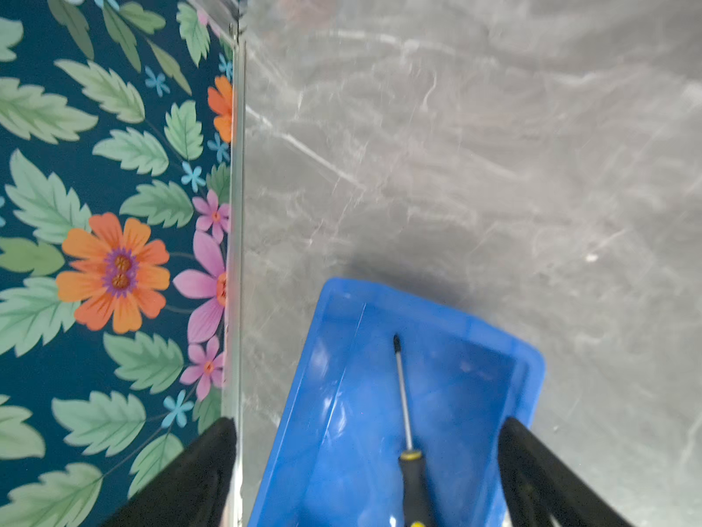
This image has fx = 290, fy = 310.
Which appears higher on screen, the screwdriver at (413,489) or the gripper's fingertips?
The gripper's fingertips.
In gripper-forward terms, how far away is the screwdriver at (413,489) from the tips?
5.3 centimetres.
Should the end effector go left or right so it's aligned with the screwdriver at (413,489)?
Right.
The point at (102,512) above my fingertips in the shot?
No.
